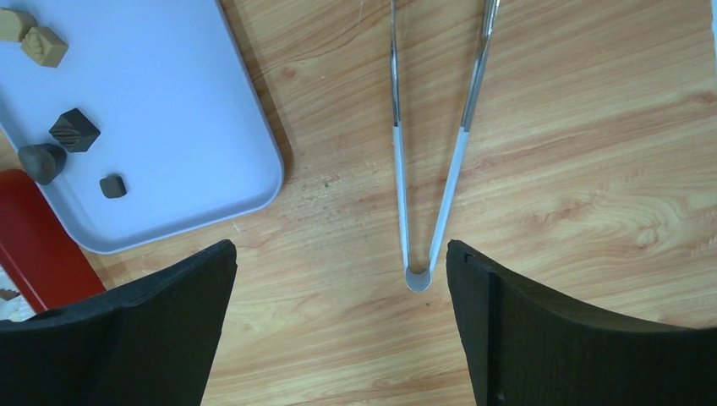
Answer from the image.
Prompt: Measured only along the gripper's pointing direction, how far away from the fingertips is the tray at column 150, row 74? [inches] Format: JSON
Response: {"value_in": 6.8}

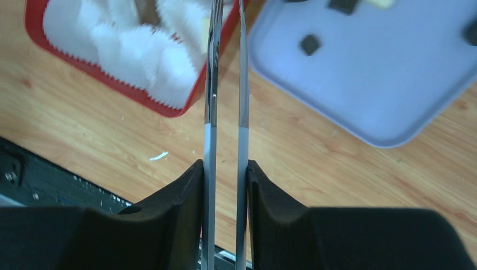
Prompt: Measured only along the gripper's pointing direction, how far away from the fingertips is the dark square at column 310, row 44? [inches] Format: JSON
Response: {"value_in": 6.2}

